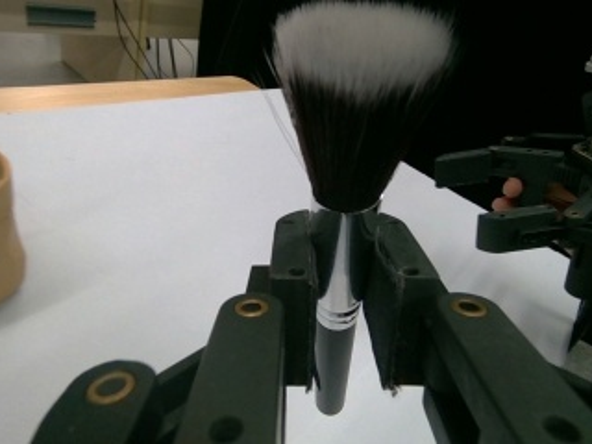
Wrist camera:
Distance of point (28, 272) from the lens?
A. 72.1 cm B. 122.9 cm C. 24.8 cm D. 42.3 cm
C
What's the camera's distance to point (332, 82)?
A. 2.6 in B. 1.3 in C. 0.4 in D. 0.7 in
A
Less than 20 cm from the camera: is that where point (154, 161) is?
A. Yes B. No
B
